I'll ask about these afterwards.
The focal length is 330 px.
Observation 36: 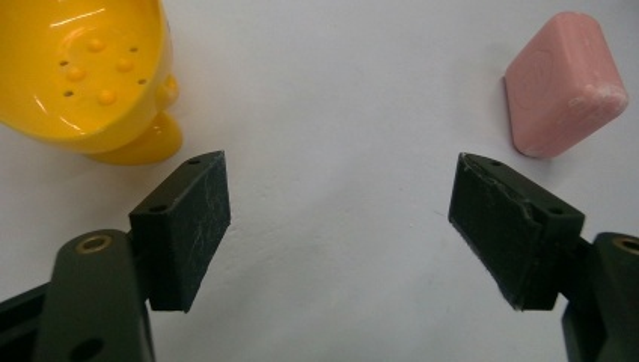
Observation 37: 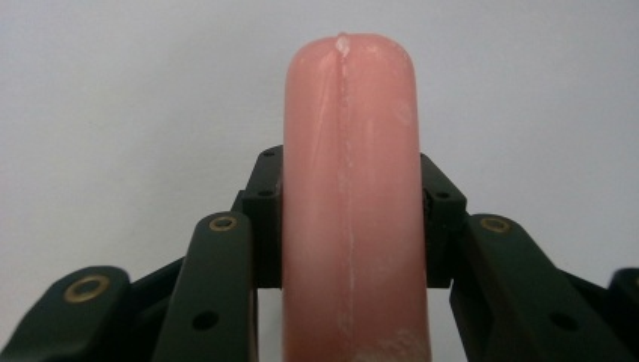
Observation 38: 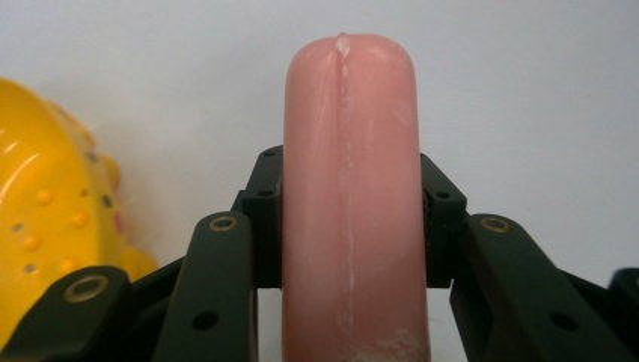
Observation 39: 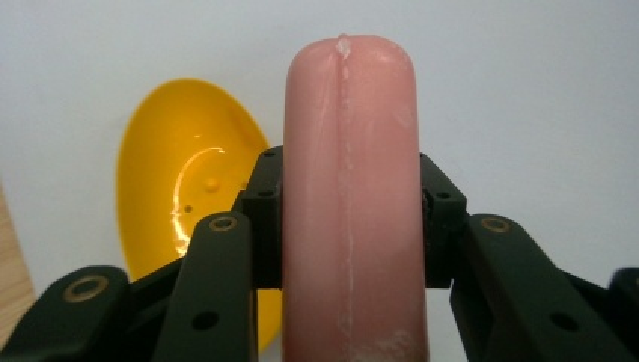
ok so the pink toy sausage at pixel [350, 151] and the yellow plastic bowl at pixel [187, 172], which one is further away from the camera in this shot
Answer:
the yellow plastic bowl
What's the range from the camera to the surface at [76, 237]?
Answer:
about 7.4 inches
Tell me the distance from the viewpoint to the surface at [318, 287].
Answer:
about 2.9 inches
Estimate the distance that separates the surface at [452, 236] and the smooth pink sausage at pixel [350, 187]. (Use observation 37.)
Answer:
about 1.1 inches
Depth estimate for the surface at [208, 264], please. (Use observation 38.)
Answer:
about 2.5 inches
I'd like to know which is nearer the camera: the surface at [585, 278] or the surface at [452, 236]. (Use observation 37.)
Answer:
the surface at [452, 236]
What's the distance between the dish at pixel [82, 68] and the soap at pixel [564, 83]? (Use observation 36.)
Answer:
about 9.6 inches
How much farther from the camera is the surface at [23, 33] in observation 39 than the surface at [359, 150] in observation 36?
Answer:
1.5 inches
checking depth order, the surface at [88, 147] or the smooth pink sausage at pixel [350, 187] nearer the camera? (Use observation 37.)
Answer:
the smooth pink sausage at pixel [350, 187]
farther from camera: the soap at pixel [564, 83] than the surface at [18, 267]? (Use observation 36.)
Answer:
yes
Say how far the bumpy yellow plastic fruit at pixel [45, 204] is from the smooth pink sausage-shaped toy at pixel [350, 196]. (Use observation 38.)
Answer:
about 6.1 inches
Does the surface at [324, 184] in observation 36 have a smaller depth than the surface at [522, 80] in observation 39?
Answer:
yes
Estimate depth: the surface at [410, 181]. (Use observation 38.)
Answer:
about 3.0 inches
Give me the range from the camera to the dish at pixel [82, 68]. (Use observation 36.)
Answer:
about 6.1 inches
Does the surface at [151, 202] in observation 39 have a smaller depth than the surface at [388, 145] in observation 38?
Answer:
no
